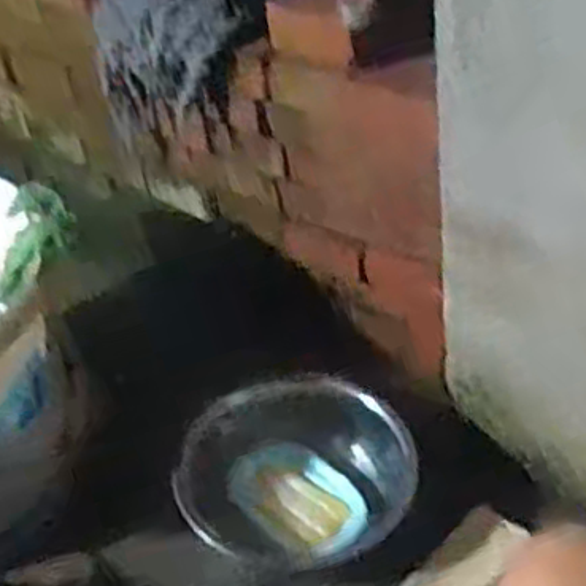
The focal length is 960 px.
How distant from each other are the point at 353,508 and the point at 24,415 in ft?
1.01

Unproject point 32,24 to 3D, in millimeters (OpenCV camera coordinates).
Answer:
(-262, -273, 1062)

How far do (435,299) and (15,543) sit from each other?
444 millimetres

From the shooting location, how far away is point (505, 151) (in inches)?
30.35

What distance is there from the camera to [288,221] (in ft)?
3.33

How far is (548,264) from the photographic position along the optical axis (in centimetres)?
80.8

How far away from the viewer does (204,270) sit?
4.003ft

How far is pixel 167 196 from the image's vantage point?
109.8 centimetres

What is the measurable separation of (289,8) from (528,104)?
0.24m

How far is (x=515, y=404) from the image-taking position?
910mm

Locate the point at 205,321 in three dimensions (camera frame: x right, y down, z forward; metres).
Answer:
(-0.106, 0.038, 1.231)

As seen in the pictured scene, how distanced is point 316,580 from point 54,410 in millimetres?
290

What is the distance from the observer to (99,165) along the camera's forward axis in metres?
1.17

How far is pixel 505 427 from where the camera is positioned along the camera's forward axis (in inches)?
36.71

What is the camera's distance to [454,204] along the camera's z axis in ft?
2.73

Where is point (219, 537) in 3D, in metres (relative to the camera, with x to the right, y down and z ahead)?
(-0.064, 0.220, 0.861)

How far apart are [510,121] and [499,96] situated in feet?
0.07
